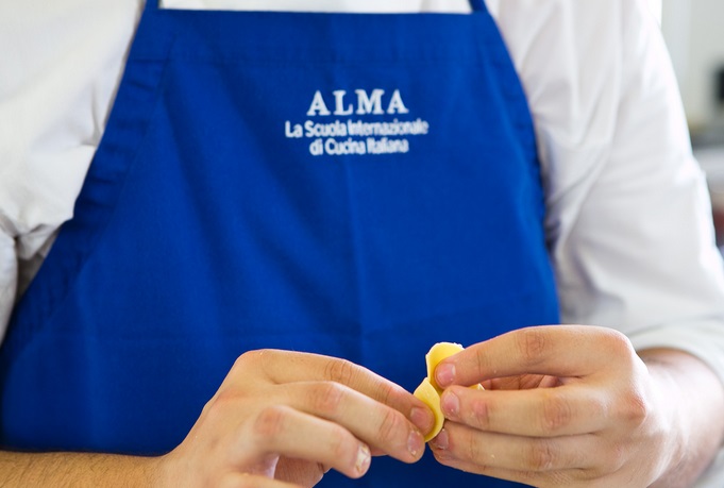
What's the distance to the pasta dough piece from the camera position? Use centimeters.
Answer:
I'd estimate 58.3 cm.
